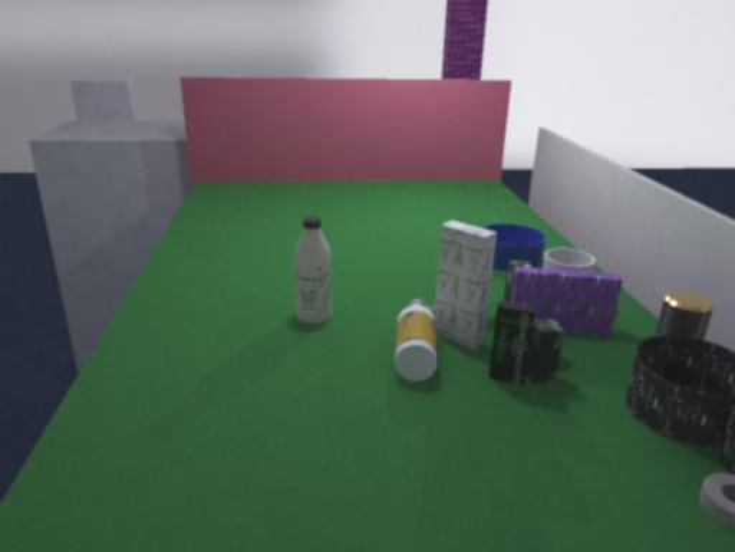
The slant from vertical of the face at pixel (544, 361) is 0 deg.
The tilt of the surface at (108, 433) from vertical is 90 deg.
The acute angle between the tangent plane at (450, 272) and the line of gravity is 0 deg.
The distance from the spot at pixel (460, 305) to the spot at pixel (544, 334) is 159 millimeters.
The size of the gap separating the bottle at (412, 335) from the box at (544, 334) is 135 millimeters.
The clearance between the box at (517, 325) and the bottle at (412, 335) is 80 millimeters.
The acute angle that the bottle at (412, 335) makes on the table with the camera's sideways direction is 85 deg.
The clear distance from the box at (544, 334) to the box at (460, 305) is 89 millimeters.
